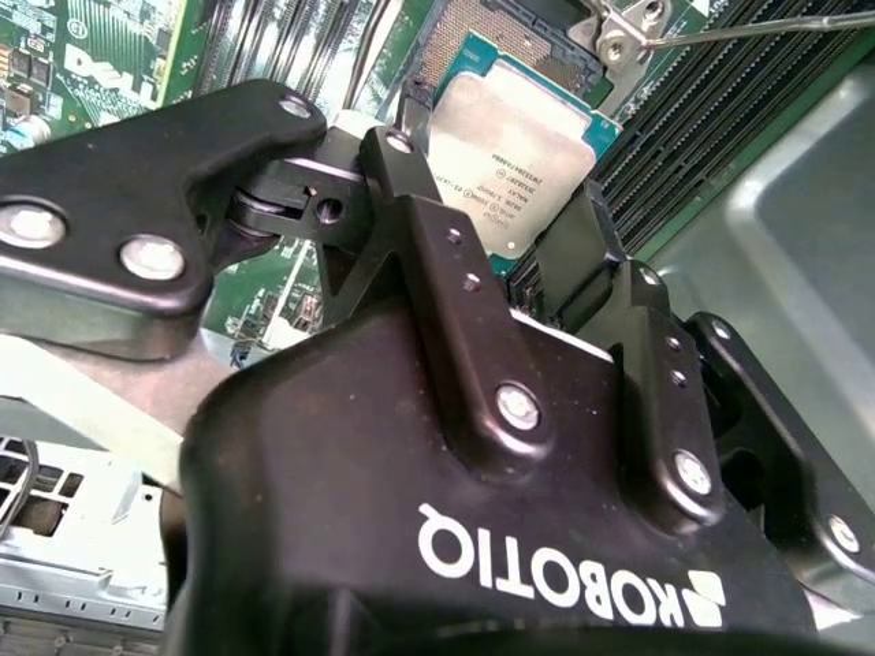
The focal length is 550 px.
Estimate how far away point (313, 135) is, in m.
0.096
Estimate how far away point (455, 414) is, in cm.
6.1
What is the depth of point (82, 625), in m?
0.256
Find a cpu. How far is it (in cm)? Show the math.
Position in the image: (518, 138)
Edges: (436, 104), (565, 203)
Span in the image = sqrt((565 - 436)**2 + (203 - 104)**2) = 163 px
True span ~ 4.1 cm
Distance from the camera = focal length * true span / span in the image = 550 * 4.1 / 163 = 13.8 cm
